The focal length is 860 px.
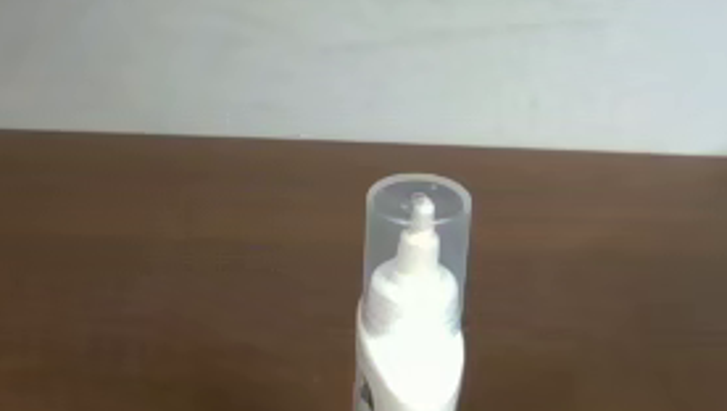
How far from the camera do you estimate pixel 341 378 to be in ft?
1.269

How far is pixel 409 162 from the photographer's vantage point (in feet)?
1.969

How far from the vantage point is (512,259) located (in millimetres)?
492

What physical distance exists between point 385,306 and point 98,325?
0.704ft

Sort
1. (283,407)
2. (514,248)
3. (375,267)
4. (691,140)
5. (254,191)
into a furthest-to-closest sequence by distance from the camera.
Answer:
(691,140)
(254,191)
(514,248)
(283,407)
(375,267)

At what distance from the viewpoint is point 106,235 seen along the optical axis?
0.486m

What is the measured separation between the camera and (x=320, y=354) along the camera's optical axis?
1.319 feet

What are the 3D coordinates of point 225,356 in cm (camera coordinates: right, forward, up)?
(-6.5, 39.5, -7.1)

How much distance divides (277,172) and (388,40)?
119mm

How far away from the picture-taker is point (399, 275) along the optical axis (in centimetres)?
24.6

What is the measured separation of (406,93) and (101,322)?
0.290 metres

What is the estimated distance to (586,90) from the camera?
2.024 feet

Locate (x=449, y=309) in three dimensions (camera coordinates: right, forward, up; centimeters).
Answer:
(2.4, 25.0, -3.1)

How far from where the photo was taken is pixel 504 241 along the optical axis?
0.511m

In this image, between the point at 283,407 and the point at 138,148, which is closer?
the point at 283,407

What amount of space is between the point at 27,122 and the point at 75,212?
5.52 inches

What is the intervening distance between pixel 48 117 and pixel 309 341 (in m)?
0.314

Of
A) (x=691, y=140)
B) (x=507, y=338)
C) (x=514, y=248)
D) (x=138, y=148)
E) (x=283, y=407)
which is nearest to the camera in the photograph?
(x=283, y=407)

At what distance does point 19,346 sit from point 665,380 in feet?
0.991

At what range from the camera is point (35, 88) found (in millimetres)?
602

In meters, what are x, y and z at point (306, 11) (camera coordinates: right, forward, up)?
(-0.039, 0.584, 0.130)

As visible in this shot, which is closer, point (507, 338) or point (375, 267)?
point (375, 267)

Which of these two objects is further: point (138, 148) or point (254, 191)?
point (138, 148)
